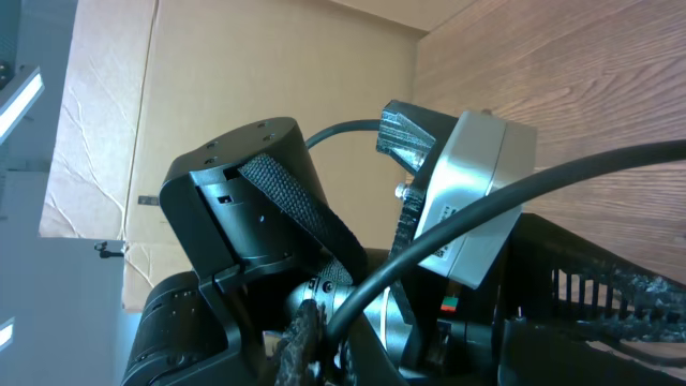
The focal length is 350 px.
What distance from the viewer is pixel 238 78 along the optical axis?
0.84m

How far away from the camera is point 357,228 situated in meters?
0.94

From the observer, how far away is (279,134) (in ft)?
0.50

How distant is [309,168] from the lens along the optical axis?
0.16m

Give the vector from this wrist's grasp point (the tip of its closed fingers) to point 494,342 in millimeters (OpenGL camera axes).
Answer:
(55, -19, -29)

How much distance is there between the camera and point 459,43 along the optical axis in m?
0.80

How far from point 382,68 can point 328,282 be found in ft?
2.88

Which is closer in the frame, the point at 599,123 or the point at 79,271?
the point at 599,123

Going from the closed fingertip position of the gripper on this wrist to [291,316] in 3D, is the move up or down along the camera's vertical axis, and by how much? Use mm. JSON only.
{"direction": "down", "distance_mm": 31}

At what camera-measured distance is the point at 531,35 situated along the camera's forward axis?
610 mm

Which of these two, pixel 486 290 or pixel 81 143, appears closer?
pixel 486 290

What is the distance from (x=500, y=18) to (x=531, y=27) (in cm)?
9.4

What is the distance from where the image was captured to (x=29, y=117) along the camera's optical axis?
2.87 m

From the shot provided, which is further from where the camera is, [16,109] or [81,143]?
[16,109]

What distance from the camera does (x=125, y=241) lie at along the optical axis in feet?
2.50

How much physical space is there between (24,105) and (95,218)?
3020 millimetres

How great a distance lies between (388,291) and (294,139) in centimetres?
7.8

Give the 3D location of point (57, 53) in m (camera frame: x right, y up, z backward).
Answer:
(-2.415, 1.183, -2.942)

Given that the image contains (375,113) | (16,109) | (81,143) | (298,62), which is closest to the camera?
(81,143)

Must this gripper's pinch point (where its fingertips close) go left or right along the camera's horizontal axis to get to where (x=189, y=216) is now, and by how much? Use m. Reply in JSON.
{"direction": "left", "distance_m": 0.065}

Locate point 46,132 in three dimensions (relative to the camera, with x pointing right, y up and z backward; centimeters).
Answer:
(-247.4, 49.8, -290.3)

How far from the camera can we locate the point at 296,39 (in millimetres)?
876

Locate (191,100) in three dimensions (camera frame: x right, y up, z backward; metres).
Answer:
(-0.345, 0.212, -0.803)

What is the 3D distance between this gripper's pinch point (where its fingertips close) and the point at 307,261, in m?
0.08

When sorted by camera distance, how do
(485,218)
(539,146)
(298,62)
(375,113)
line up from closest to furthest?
1. (485,218)
2. (539,146)
3. (298,62)
4. (375,113)

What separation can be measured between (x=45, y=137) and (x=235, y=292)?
12.092 ft
